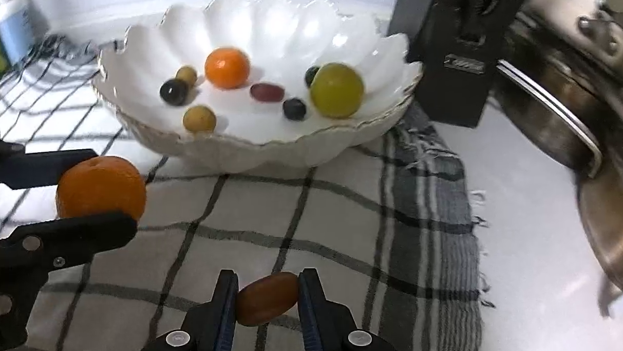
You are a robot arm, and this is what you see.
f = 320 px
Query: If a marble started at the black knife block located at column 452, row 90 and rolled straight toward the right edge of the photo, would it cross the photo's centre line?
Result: no
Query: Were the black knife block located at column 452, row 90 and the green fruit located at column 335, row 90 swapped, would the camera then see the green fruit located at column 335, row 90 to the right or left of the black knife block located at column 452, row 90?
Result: right
